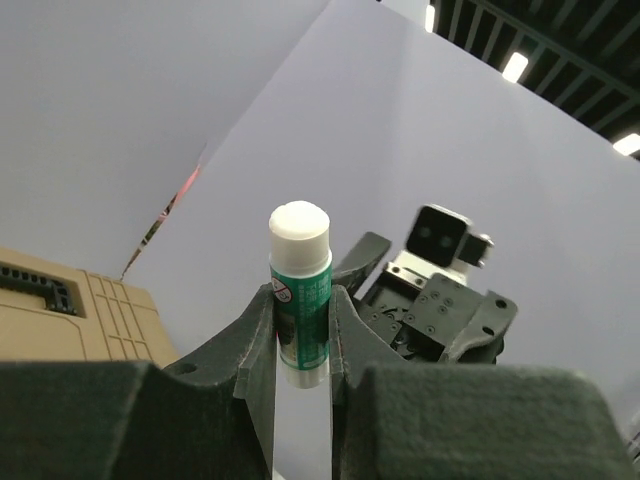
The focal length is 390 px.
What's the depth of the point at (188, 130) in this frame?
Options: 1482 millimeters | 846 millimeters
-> 846 millimeters
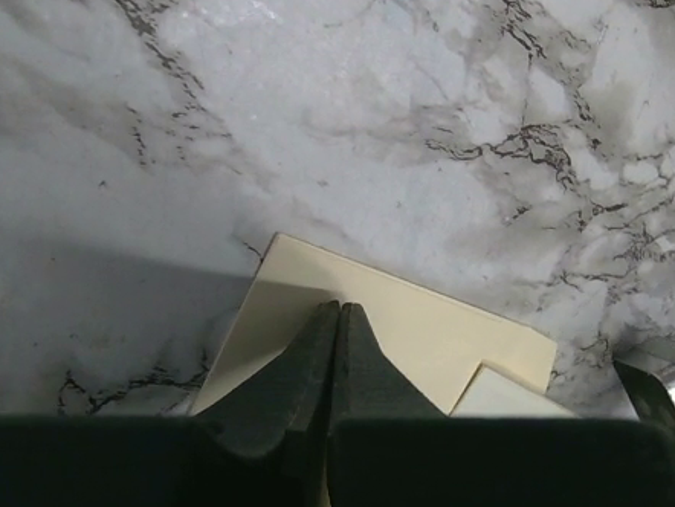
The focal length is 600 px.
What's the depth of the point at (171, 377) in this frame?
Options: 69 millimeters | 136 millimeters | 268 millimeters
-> 136 millimeters
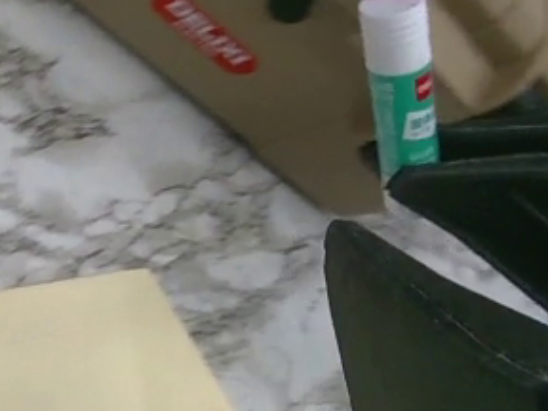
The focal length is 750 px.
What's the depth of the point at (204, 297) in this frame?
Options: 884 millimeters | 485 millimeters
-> 485 millimeters
